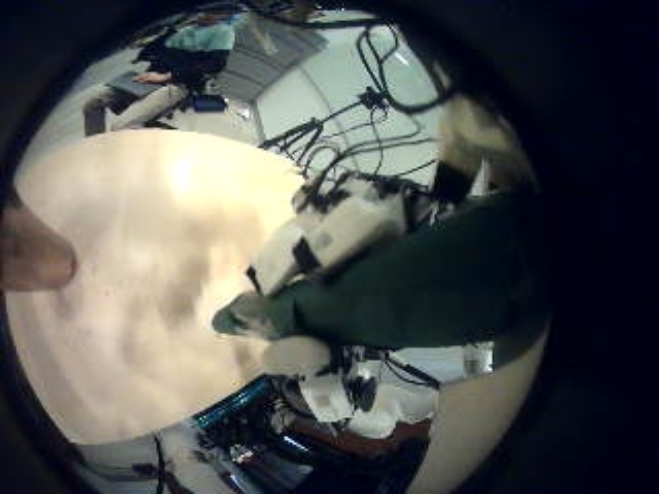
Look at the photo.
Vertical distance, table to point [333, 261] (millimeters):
336
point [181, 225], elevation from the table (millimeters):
0
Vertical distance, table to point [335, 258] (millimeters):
337
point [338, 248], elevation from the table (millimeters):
338
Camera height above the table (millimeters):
362
